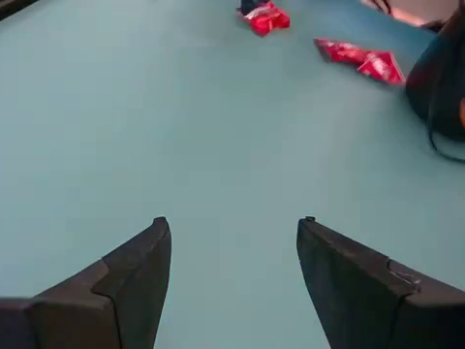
Please estimate the fingertips' distance from the black bucket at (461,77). [cm] A rough figure will do. Tell me briefly.
Answer:
42 cm in a straight line.
